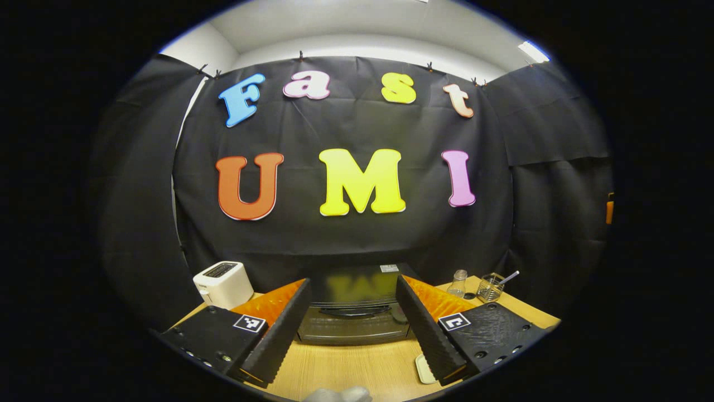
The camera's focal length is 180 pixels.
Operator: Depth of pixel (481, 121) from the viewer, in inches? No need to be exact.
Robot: Maybe 29 in.
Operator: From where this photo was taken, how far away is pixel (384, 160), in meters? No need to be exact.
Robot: 0.71 m, roughly.
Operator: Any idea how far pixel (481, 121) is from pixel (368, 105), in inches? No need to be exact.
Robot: About 27 in.
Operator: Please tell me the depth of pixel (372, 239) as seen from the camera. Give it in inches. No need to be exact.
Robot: Roughly 27 in from the viewpoint.
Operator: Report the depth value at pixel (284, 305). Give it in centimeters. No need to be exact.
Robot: Roughly 9 cm from the viewpoint.
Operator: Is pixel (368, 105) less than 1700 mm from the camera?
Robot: Yes.
